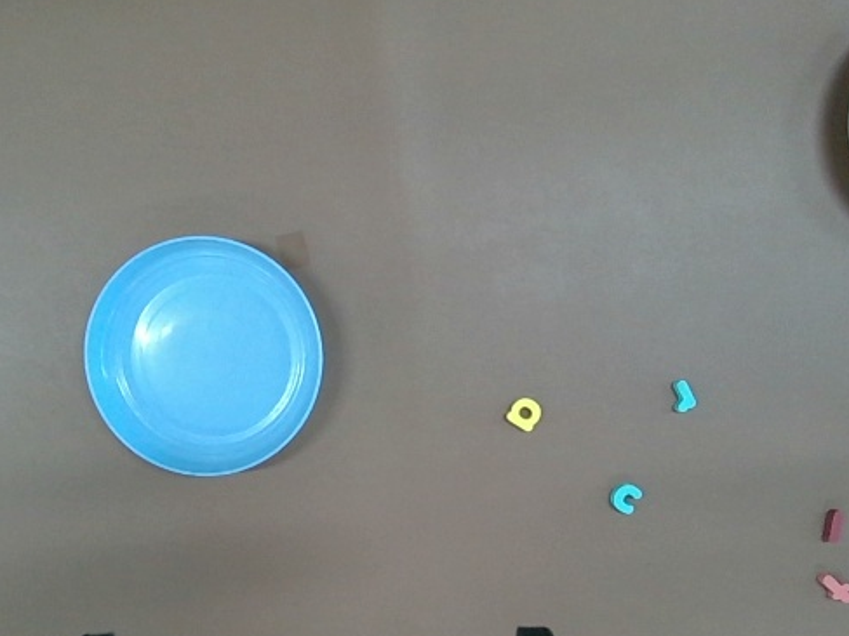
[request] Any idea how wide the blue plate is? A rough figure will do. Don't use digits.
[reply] Twenty centimetres.
